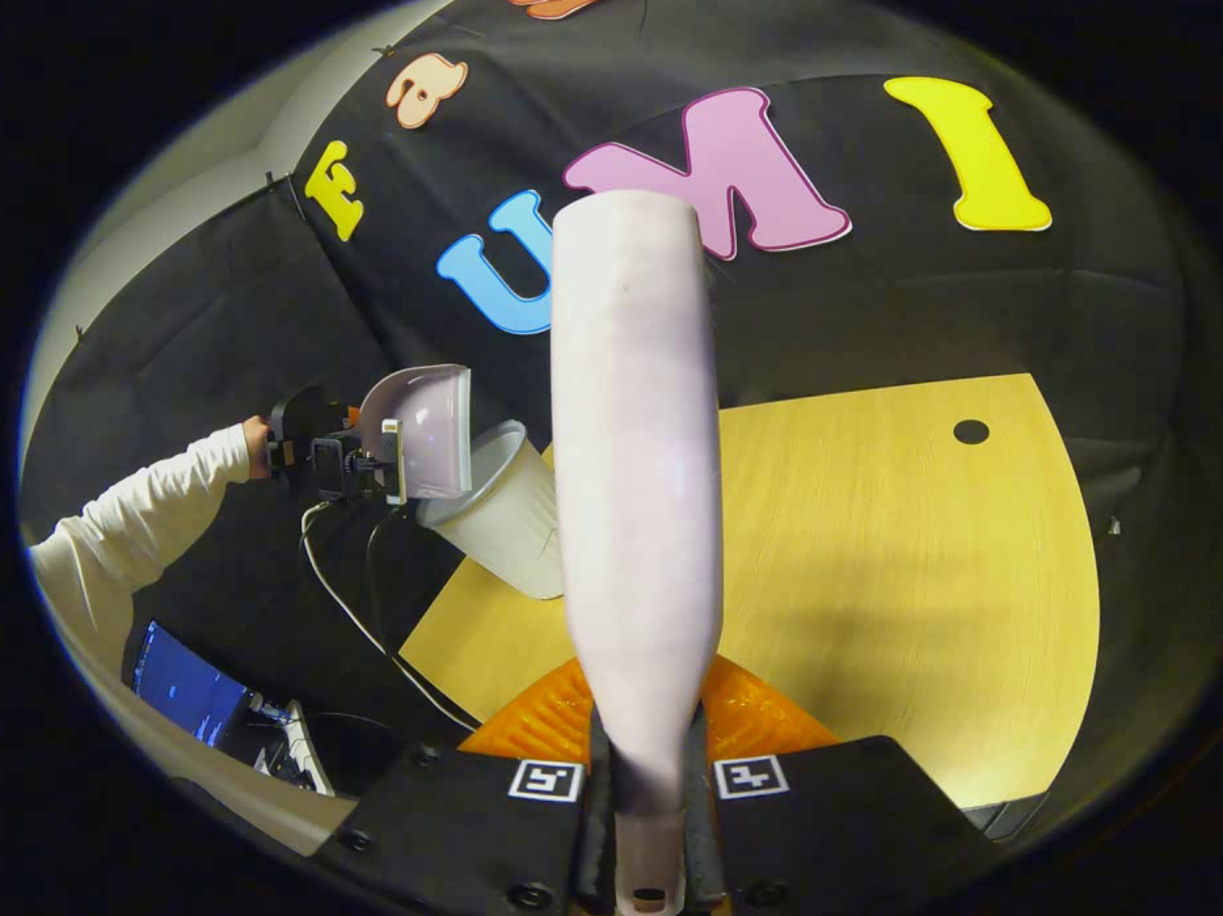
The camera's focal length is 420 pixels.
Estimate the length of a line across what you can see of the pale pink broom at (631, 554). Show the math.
True size ≈ 3.6 cm
Edge pixels: (561, 557), (721, 551)
Apparent size = √((721 − 561)² + (557 − 551)²) = 160 px
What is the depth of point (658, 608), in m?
0.086
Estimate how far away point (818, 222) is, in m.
0.476
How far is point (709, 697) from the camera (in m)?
0.099
